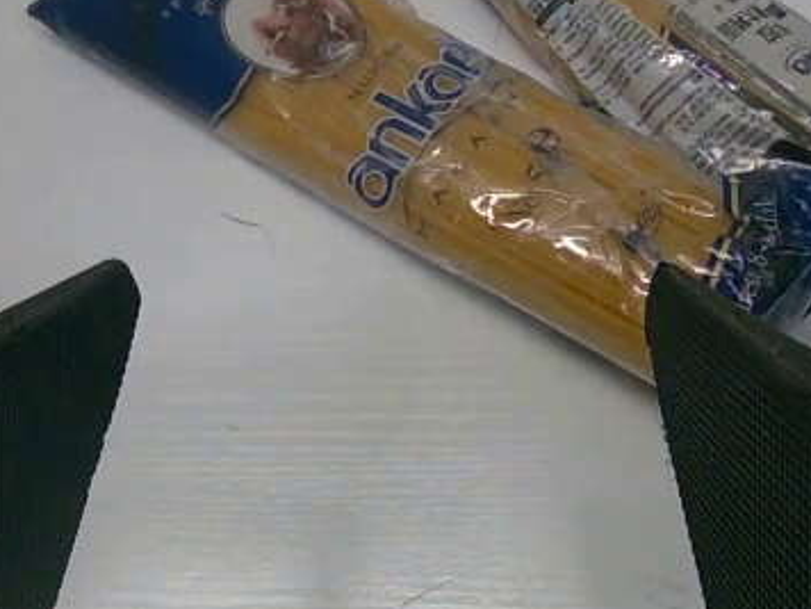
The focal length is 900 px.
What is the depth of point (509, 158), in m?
0.257
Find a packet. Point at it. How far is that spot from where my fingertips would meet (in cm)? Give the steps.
Where the fingertips would meet: pixel (385, 277), depth: about 14.9 cm
Packet: pixel (256, 26), depth: about 29.6 cm
Ahead = object depth - fingertip depth = 29.6 - 14.9 = 14.7 cm
Right of the fingertips: about -4.8 cm
Down from the fingertips: about -6.6 cm
Total distance = sqrt(ahead^2 + right^2 + down^2) = sqrt(14.7^2 + (-4.8)^2 + (-6.6)^2) = 16.8 cm
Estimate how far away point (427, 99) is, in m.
0.271
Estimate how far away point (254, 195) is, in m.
0.297
